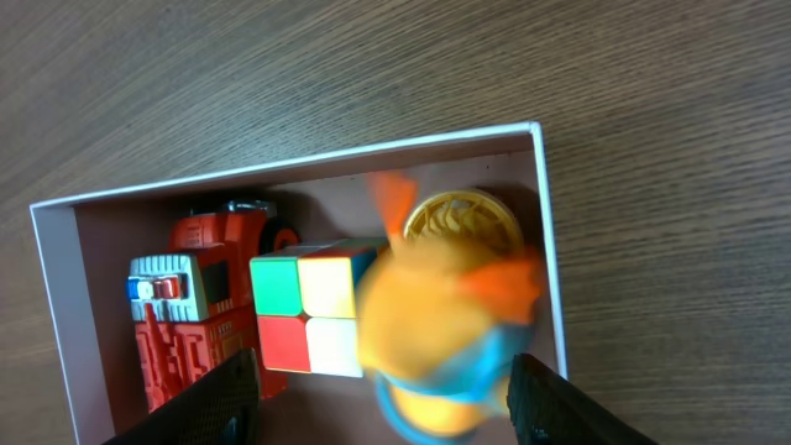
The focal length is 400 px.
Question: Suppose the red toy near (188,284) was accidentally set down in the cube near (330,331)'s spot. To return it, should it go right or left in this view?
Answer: left

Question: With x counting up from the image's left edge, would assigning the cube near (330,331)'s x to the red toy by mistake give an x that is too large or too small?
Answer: too large

